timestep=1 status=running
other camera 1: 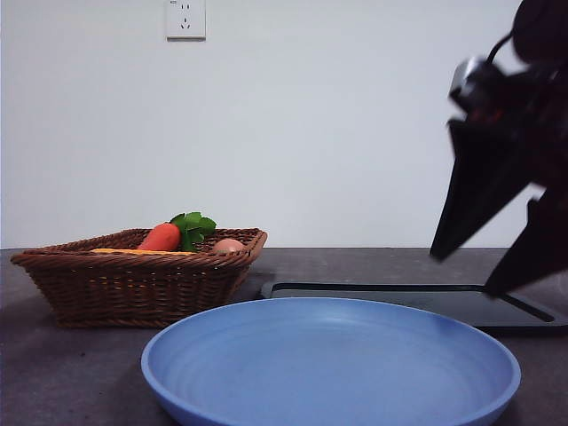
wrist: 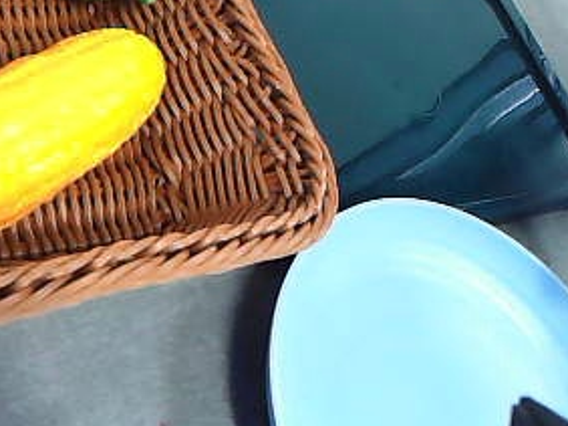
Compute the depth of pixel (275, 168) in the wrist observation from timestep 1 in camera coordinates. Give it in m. 0.341
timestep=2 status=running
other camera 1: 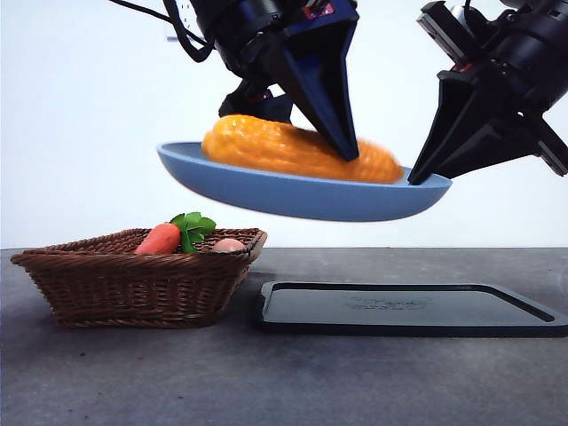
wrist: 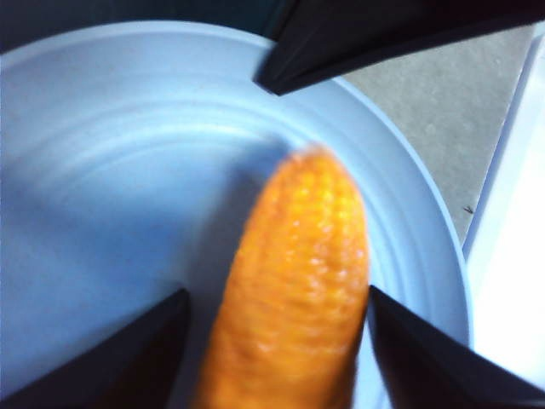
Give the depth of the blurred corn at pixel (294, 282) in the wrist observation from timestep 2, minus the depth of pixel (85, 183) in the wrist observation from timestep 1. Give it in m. -0.233
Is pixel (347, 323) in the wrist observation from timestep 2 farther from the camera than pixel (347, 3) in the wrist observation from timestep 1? No.
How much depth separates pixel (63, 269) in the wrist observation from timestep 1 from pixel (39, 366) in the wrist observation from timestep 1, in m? 0.053
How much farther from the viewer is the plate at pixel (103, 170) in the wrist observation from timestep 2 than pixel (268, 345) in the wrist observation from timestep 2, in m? 0.023
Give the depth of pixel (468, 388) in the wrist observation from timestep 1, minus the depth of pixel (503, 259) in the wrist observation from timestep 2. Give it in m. 0.108
